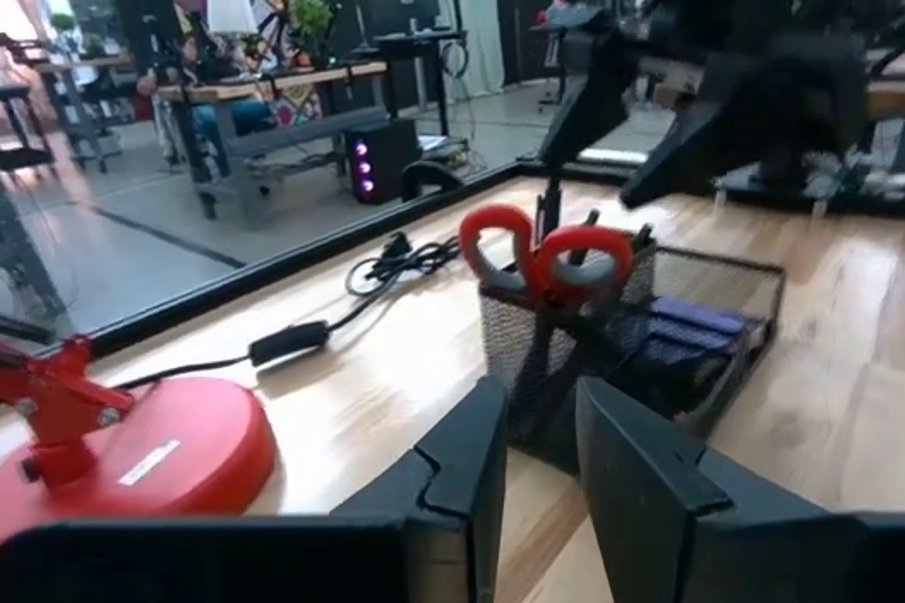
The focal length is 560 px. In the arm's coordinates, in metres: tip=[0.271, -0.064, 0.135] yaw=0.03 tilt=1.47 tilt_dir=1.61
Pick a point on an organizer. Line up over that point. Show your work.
Organizer: pixel (674, 336)
Where the gripper would land: below the image
Error right in the image: about 0.094 m
Error up in the image: about 0.216 m
Image right, in the arm's axes = (cos(yaw), sin(yaw)) = (cos(0.03), sin(0.03)) = (1.000, 0.030)
Image up, in the arm's axes = (-sin(yaw), cos(yaw)) = (-0.030, 1.000)
Move = error right * image right + error up * image up = 0.094 * (1.000, 0.030) + 0.216 * (-0.030, 1.000) = (0.088, 0.219) m
New position = tip + move = (0.271, -0.064) + (0.088, 0.219) = (0.359, 0.155) m
Distance to move = sqrt(0.088^2 + 0.219^2) = 0.236 m
Lined up already (within 0.02 m)? 0.236 >= 0.02, so no
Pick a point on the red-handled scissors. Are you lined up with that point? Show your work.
Red-handled scissors: pixel (559, 281)
Where the gripper would land: below the image
Error right in the image: about 0.015 m
Error up in the image: about 0.144 m
Image right, in the arm's axes = (cos(yaw), sin(yaw)) = (cos(0.03), sin(0.03)) = (1.000, 0.030)
Image up, in the arm's axes = (-sin(yaw), cos(yaw)) = (-0.030, 1.000)
Move = error right * image right + error up * image up = 0.015 * (1.000, 0.030) + 0.144 * (-0.030, 1.000) = (0.011, 0.144) m
New position = tip + move = (0.271, -0.064) + (0.011, 0.144) = (0.282, 0.080) m
Distance to move = sqrt(0.011^2 + 0.144^2) = 0.144 m
Lined up (within 0.02 m)? 0.144 >= 0.02, so no
